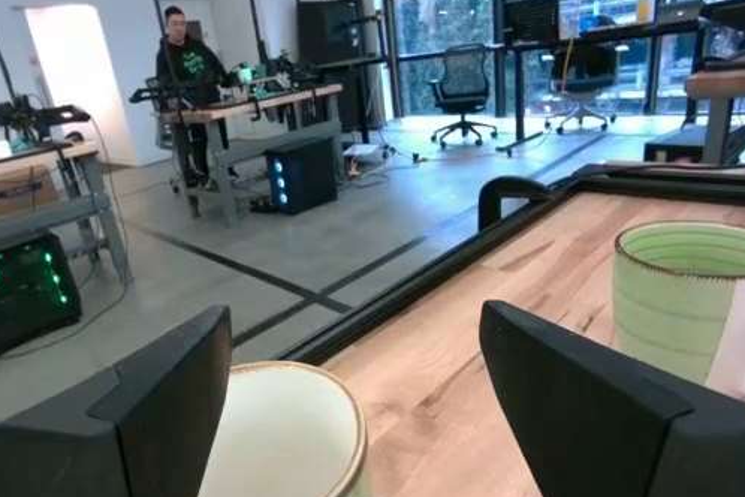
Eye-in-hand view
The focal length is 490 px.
For someone standing in front of the camera and facing it, is the green mug at x=685, y=303 to their left or right?
left
If the green mug at x=685, y=303 is to end up where the cream mug at x=281, y=433 is now, must it go right or left in the camera view?
left
If the green mug at x=685, y=303 and the cream mug at x=281, y=433 were towed in a line straight toward the camera, would the cream mug at x=281, y=433 be in front?
yes
